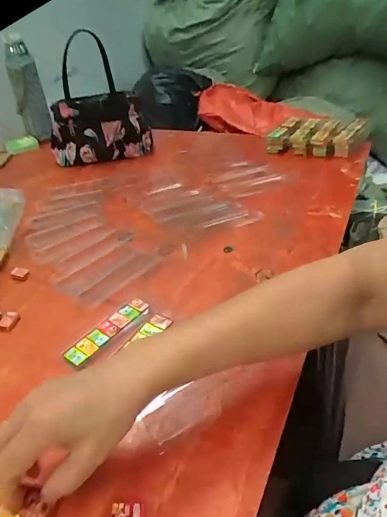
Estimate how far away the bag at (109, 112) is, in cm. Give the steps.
Edge pixels: (86, 29), (86, 165)
Physical size ≈ 29.6 cm
Size in pixels = 165 − 29 = 136 px
Focal length ≈ 360 px
Distance from the camera = focal length × physical size / size in pixels = 360 × 29.6 / 136 = 78.4 cm
